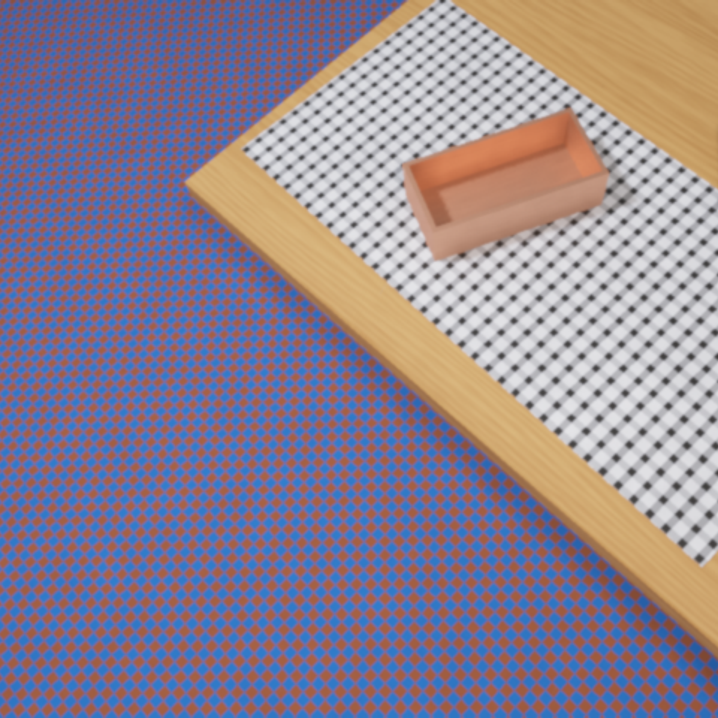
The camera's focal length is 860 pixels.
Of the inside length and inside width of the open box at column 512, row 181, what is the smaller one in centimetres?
7.0
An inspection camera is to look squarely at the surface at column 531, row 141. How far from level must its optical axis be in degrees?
0
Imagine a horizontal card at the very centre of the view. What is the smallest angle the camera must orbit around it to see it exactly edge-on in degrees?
64
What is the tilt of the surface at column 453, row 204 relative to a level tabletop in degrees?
0
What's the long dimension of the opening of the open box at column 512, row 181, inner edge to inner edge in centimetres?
15.4
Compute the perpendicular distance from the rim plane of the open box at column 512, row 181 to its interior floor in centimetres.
4.3
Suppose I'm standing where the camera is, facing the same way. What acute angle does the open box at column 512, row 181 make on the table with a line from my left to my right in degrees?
18
